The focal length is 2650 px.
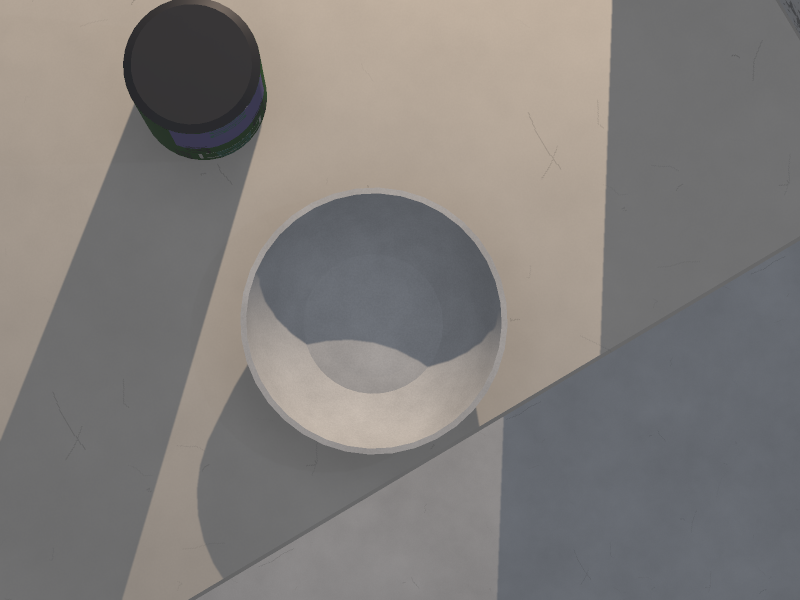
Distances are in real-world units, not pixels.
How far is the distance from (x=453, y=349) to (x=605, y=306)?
3.30 inches

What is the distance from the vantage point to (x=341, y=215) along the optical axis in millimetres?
1364

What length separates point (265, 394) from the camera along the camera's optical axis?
134.3cm

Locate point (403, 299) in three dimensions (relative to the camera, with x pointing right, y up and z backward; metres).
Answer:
(0.002, 0.000, -1.381)

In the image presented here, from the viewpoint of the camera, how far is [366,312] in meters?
1.380

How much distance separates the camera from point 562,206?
139.0 centimetres

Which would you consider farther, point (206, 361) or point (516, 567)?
point (516, 567)

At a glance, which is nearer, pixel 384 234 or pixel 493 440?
pixel 384 234

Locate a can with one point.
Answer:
(196, 78)

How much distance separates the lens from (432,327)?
1380 millimetres

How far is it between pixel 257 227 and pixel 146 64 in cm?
14.8

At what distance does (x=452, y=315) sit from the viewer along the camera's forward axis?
137.8 cm

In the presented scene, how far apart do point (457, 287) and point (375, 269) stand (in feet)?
0.146

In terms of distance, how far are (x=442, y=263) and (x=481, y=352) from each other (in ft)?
0.170

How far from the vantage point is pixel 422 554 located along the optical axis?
2.170m

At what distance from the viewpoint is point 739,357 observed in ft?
7.172

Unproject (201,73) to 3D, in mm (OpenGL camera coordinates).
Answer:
(-95, 108, -1267)
